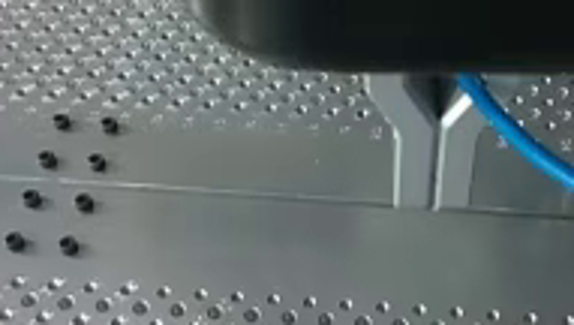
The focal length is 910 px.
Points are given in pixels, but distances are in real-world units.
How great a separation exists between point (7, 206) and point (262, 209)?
0.148 meters

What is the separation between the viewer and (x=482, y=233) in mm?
522

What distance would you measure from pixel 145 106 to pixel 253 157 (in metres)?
0.084

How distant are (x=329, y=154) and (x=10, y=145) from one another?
19.5 centimetres

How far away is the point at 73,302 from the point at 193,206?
0.280 ft

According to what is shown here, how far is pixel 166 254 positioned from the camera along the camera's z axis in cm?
52.3

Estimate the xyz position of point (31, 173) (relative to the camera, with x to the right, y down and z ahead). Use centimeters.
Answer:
(-15.2, 0.6, 56.5)

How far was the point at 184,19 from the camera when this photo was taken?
64.6 centimetres

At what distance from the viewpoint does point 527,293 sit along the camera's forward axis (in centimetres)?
49.6

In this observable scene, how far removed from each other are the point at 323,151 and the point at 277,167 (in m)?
0.030

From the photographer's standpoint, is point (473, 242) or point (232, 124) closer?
point (473, 242)

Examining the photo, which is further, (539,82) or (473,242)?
(539,82)

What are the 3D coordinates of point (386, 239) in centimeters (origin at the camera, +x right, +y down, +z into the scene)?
(5.7, 4.4, 52.2)

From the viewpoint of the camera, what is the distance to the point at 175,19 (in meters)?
0.646

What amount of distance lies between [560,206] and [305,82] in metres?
0.185

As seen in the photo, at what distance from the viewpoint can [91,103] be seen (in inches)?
23.58

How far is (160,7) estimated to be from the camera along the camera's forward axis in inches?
25.85

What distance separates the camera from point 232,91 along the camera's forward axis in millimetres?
601

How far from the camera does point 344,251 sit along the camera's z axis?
51.8 cm

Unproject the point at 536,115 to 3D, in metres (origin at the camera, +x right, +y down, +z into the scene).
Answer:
(0.161, -0.030, 0.577)
